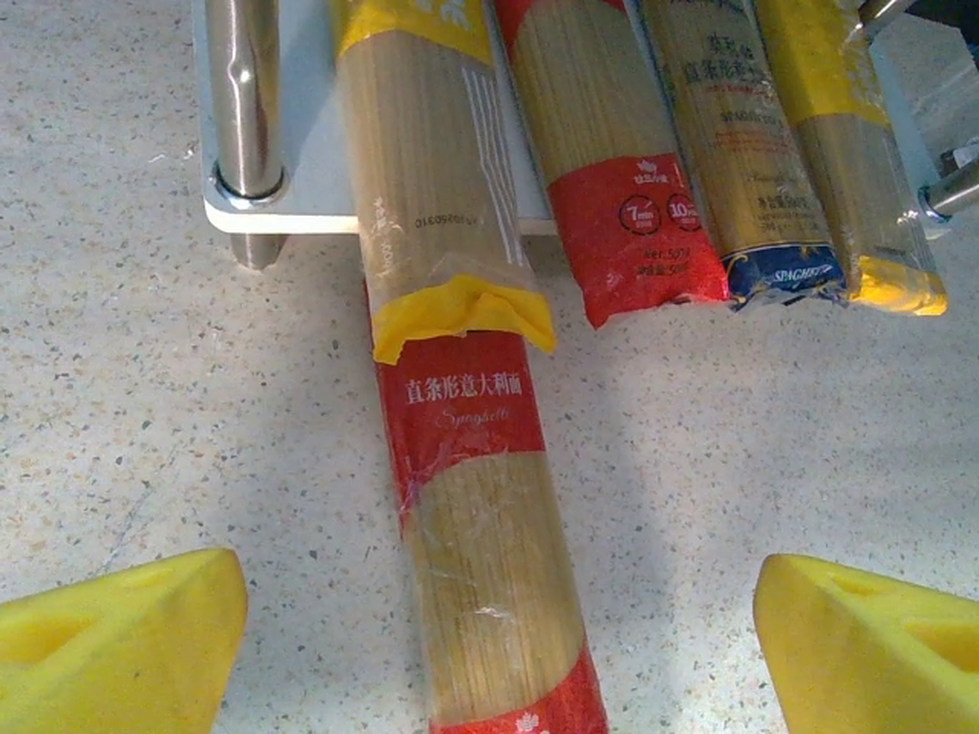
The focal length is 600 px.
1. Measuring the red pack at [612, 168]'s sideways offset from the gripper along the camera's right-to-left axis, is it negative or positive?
Negative
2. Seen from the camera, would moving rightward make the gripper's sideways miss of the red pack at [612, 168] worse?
No
